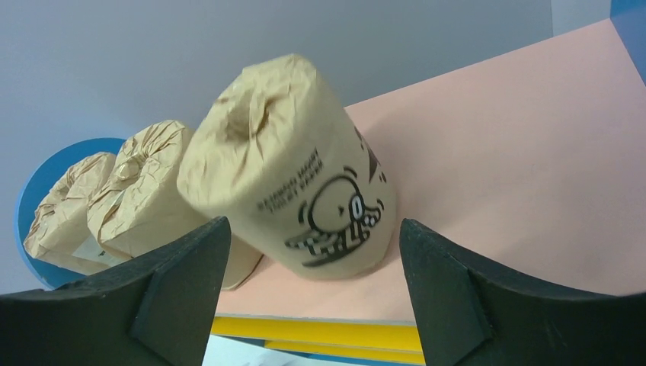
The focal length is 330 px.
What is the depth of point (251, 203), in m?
0.166
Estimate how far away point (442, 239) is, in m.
0.113
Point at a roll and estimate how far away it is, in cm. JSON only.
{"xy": [281, 171], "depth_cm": 16.3}
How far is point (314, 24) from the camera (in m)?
0.411
